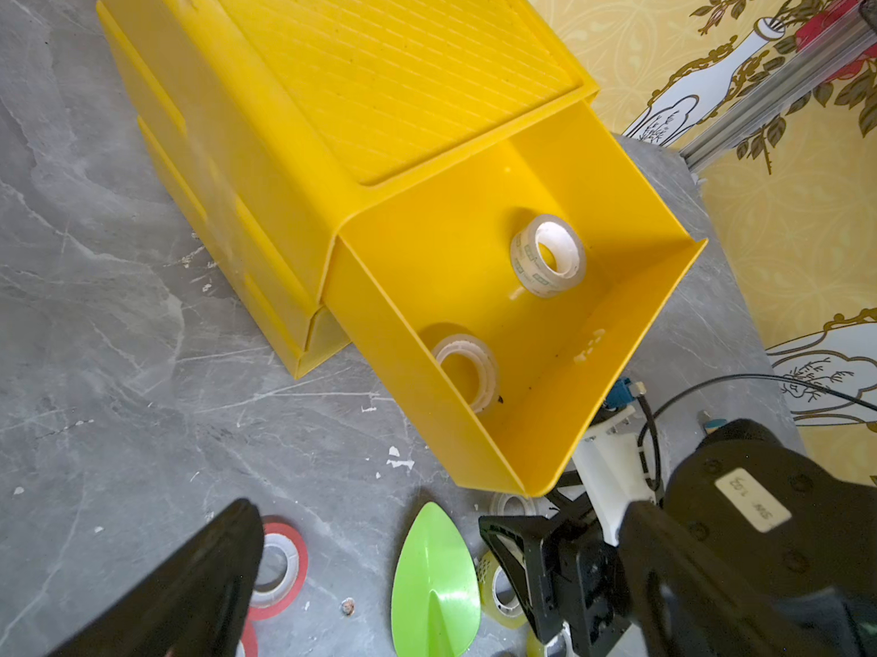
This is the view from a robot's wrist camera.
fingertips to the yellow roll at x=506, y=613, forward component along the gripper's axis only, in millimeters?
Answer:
Approximately 101 mm.
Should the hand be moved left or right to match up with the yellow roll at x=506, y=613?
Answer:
My answer: right.
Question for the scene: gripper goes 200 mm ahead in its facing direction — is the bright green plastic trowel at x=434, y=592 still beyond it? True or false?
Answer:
false
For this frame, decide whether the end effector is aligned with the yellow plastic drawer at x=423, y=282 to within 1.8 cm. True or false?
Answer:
true
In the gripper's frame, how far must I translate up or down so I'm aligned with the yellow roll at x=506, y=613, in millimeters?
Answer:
Shift 246 mm down.
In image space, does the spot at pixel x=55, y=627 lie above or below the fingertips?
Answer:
In the photo, the spot at pixel x=55, y=627 is below the fingertips.
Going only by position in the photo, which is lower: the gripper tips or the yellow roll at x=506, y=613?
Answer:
In the photo, the yellow roll at x=506, y=613 appears lower than the gripper tips.
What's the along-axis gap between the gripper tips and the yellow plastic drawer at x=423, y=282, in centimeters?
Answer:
13.3 cm forward.
